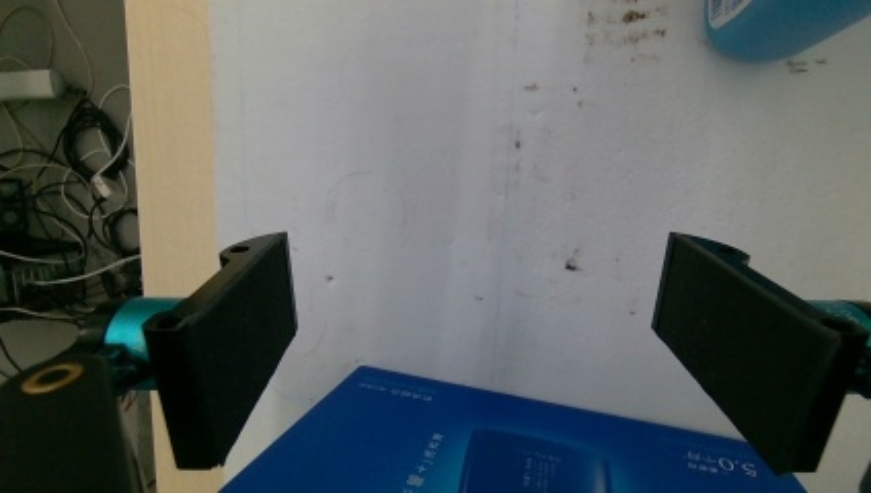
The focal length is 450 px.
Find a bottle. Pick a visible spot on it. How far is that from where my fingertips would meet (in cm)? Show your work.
Where the fingertips would meet: pixel (476, 271), depth ≈ 11.2 cm
Bottle: pixel (781, 25), depth ≈ 16.6 cm
Ahead = object depth - fingertip depth = 16.6 - 11.2 = 5.4 cm
Right of the fingertips ≈ 12.1 cm
Down from the fingertips ≈ -9.0 cm
Straight-line distance = √(ahead² + right² + down²) = √(5.4² + 12.1² + (-9.0)²) = 16.0 cm
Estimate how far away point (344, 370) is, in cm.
30.2
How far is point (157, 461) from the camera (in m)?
0.39
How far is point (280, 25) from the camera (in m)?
0.28
